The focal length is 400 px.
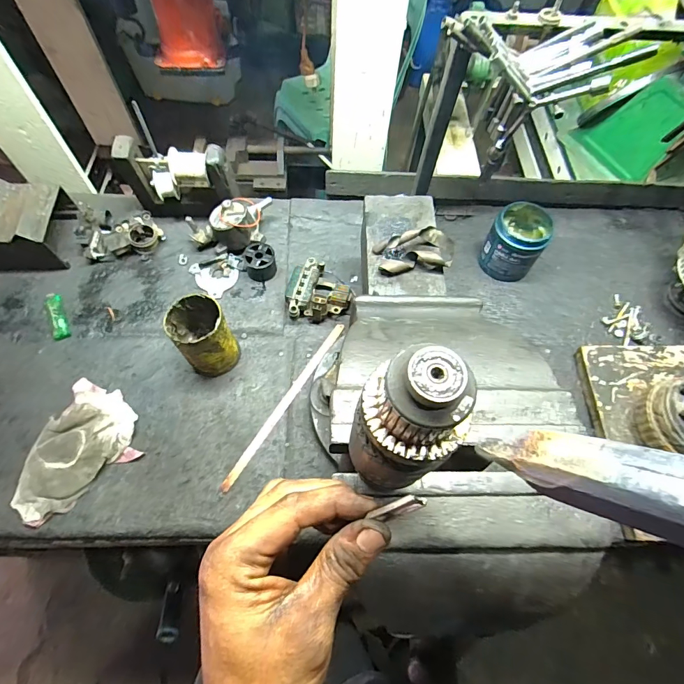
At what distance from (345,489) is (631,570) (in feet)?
5.258

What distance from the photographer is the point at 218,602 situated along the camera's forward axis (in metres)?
0.194

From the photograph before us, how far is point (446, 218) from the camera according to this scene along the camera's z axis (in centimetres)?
77.1

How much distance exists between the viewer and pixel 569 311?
686 mm

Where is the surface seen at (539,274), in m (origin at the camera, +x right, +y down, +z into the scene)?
(0.361, -0.123, 0.724)

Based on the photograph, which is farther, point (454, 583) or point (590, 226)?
point (590, 226)

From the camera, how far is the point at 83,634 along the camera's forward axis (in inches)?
44.90

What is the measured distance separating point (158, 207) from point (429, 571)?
699 mm

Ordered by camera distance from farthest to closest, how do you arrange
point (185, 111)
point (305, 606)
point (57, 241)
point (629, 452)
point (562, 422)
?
1. point (185, 111)
2. point (57, 241)
3. point (562, 422)
4. point (305, 606)
5. point (629, 452)

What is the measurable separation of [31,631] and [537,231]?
1.692 meters

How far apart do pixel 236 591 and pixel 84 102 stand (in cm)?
131.9

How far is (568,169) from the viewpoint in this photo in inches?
37.78

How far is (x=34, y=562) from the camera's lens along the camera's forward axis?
120.9cm

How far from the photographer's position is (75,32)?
0.901 meters

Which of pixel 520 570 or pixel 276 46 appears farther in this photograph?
pixel 276 46

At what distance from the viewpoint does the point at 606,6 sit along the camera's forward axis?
937 mm

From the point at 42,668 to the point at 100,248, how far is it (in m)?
1.264

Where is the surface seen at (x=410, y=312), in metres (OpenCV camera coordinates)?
(0.077, -0.034, 0.447)

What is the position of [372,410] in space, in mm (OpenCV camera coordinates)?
(13, 30, 173)

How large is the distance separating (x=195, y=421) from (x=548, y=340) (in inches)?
22.72

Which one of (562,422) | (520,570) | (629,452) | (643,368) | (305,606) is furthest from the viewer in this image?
(643,368)

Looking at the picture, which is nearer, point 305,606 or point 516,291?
point 305,606

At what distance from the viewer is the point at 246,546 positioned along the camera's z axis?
202 mm
